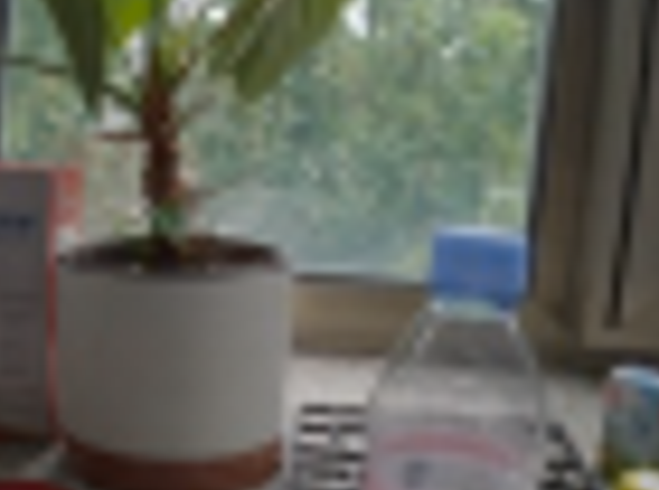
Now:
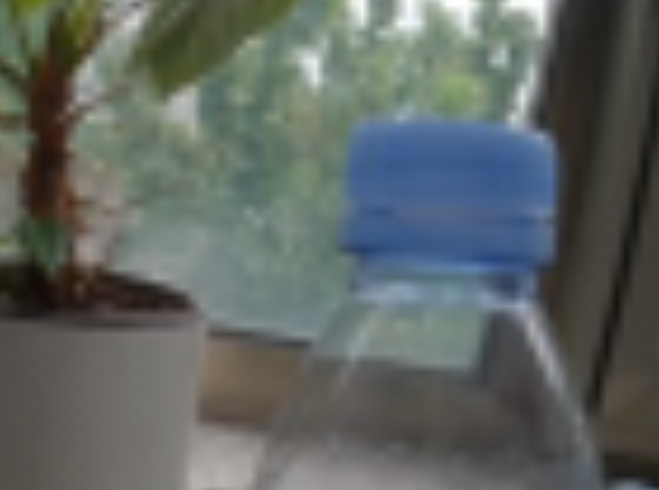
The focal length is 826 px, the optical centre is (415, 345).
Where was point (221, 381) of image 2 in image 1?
[306, 317]
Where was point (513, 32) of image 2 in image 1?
out of view
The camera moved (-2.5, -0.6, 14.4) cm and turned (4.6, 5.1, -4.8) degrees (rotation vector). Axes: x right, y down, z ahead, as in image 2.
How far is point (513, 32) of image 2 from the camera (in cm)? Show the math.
Same point in image 1: out of view, so can't triangulate
Depth by eye ≈ 76.4 cm
